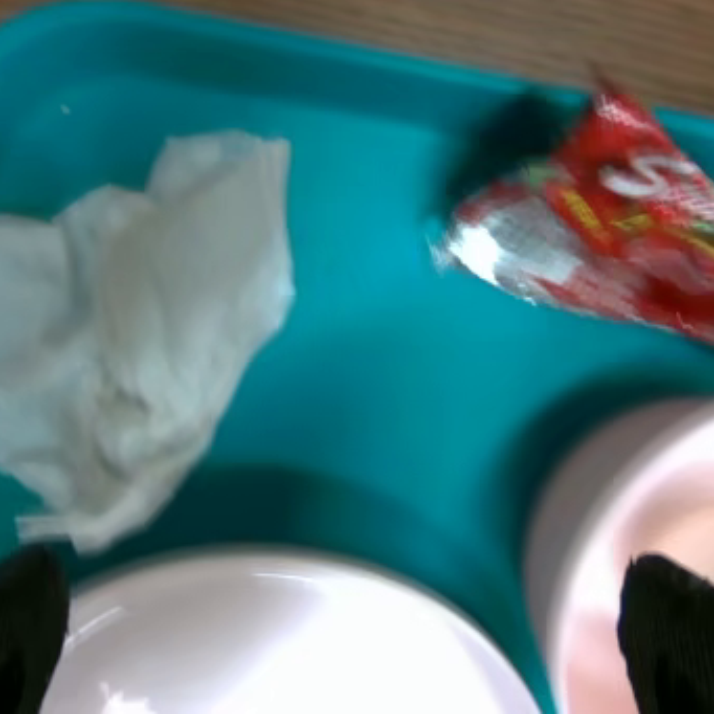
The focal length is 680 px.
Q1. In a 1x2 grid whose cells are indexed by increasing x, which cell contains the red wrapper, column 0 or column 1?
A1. column 1

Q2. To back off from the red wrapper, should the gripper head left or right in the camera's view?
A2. left

